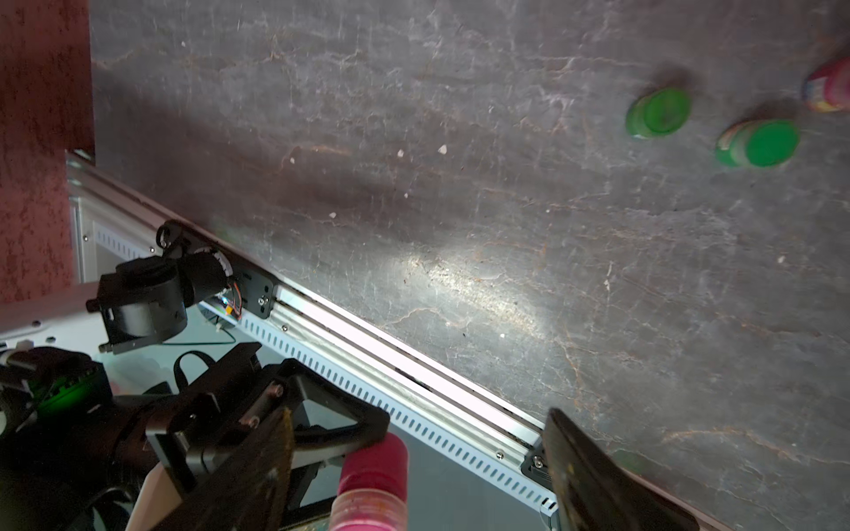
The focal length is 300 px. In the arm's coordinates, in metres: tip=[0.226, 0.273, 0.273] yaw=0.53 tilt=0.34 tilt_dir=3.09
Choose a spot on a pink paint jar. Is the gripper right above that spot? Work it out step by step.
Pink paint jar: pixel (370, 504)
Where the gripper would land: (487, 242)
Offset right in the image ≈ -0.025 m
Offset up in the image ≈ -0.050 m
Image right, in the arm's axes = (cos(yaw), sin(yaw)) = (cos(0.53), sin(0.53)) = (0.863, 0.506)
Image up, in the arm's axes = (-sin(yaw), cos(yaw)) = (-0.506, 0.863)
Move = offset right × image right + offset up × image up = -0.025 × (0.863, 0.506) + (-0.050) × (-0.506, 0.863) = (0.004, -0.056) m
Target = tip + move = (0.226, 0.273) + (0.004, -0.056) = (0.230, 0.217) m
Length of the move = √(0.004² + (-0.056)²) = 0.056 m
Lined up (within 0.02 m)? 0.056 ≥ 0.02, so no
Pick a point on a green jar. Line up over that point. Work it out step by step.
Green jar: pixel (659, 113)
Where the gripper would land: (487, 242)
Offset right in the image ≈ 0.129 m
Offset up in the image ≈ 0.115 m
Image right, in the arm's axes = (cos(yaw), sin(yaw)) = (cos(0.53), sin(0.53)) = (0.863, 0.506)
Image up, in the arm's axes = (-sin(yaw), cos(yaw)) = (-0.506, 0.863)
Move = offset right × image right + offset up × image up = 0.129 × (0.863, 0.506) + 0.115 × (-0.506, 0.863) = (0.053, 0.165) m
Target = tip + move = (0.226, 0.273) + (0.053, 0.165) = (0.279, 0.438) m
Length of the move = √(0.053² + 0.165²) = 0.173 m
Lined up before moving (within 0.02 m)? 0.173 ≥ 0.02, so no
